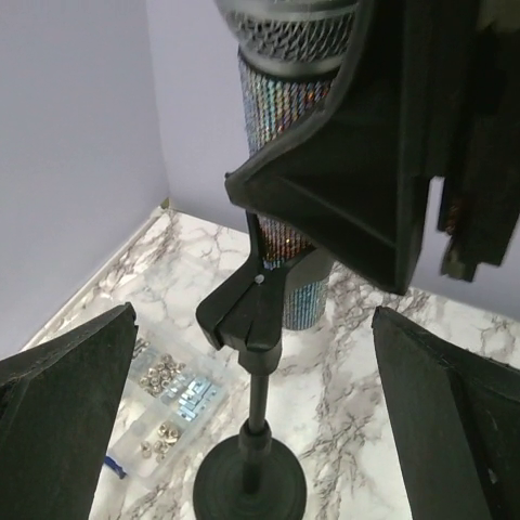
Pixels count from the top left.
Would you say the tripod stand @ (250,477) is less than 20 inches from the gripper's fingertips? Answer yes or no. Yes
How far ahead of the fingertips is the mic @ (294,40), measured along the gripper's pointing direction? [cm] Approximately 3.6 centimeters
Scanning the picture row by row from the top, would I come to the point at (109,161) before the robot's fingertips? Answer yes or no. Yes
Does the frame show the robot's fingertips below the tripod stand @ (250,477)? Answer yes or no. No
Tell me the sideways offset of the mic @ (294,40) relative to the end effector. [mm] 12 millimeters right
